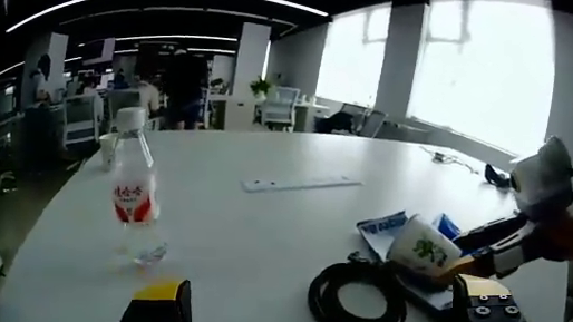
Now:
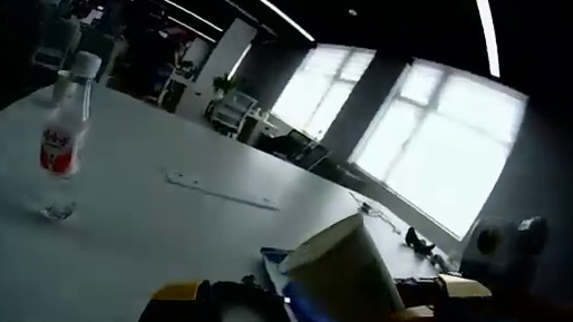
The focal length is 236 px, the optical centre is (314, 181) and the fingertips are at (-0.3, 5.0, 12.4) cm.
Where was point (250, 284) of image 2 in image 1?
[356, 260]
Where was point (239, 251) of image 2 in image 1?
[337, 232]
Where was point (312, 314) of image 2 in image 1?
[416, 275]
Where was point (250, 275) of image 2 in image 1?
[354, 252]
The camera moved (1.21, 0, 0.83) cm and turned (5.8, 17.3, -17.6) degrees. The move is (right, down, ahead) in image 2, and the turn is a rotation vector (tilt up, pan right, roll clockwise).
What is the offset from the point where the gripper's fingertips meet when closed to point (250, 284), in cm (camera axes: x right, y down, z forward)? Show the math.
Same point in image 1: (356, 260)
Lens distortion: too large to triangulate
Depth by eye ≈ 26.1 cm
Right of the camera ≈ -7.8 cm
Down from the camera ≈ 12.6 cm
From the fingertips = (right, down, depth) - fingertips = (-7.8, 12.6, 26.1) - (-0.3, 5.0, 12.4) = (-7.5, 7.6, 13.7) cm
Between the fingers? no
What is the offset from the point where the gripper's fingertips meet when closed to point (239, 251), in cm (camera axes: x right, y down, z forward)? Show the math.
Same point in image 1: (337, 232)
Lens distortion: small
Corrected for the turn = (337, 232) rotated by (-5.8, -17.3, 17.6) degrees = (244, 253)
Parallax in x = 244 - 239 = 5 px, too small to triangulate
Depth by eye ≈ 33.7 cm
Right of the camera ≈ -11.5 cm
Down from the camera ≈ 10.7 cm
From the fingertips = (right, down, depth) - fingertips = (-11.5, 10.7, 33.7) - (-0.3, 5.0, 12.4) = (-11.2, 5.7, 21.3) cm
Between the fingers? no
